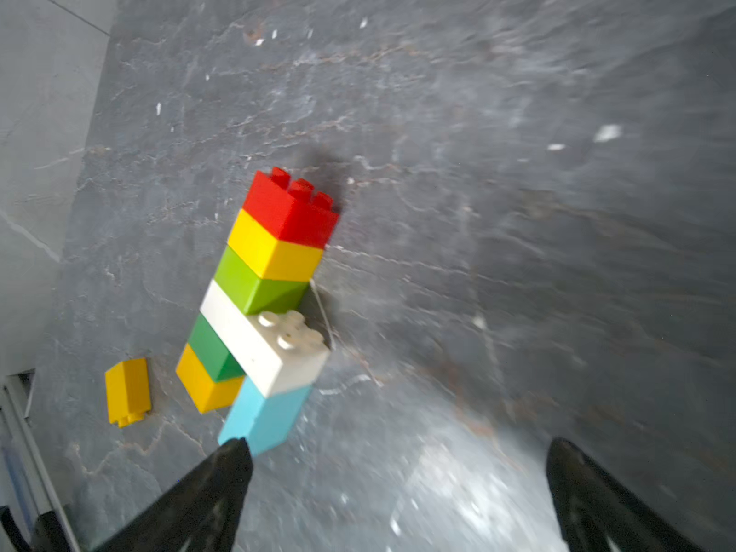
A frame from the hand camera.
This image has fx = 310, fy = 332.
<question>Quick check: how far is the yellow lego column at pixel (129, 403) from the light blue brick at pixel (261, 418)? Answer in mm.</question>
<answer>164mm</answer>
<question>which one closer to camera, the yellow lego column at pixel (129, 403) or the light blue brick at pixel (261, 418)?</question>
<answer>the light blue brick</answer>
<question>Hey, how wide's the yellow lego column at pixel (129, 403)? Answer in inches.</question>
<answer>1.3in</answer>
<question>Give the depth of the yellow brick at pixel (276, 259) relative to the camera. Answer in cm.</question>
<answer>14.2cm</answer>
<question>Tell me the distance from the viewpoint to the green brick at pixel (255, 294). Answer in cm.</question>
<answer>14.3cm</answer>
